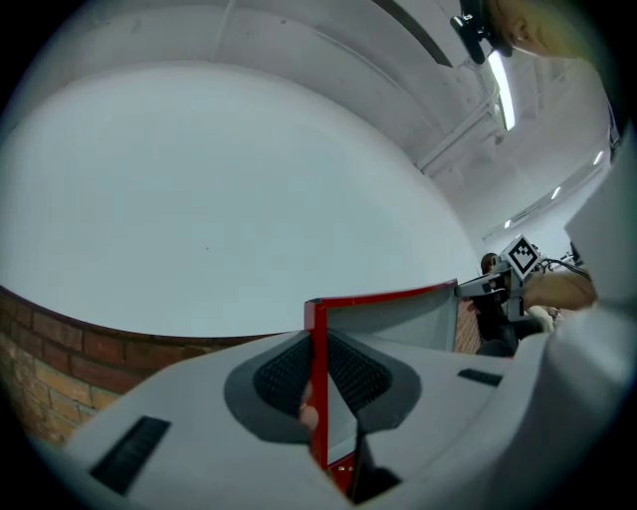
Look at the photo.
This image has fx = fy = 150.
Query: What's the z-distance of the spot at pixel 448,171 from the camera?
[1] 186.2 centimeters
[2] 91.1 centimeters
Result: 1
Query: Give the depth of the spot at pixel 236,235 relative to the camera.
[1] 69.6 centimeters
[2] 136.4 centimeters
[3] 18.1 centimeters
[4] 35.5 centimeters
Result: 3
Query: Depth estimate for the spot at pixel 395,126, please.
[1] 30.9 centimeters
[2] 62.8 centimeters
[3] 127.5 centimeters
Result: 3
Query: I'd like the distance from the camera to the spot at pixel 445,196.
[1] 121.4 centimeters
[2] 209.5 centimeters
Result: 2
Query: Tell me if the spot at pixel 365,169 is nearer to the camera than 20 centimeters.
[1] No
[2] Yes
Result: 1
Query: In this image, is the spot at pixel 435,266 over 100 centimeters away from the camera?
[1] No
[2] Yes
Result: 1
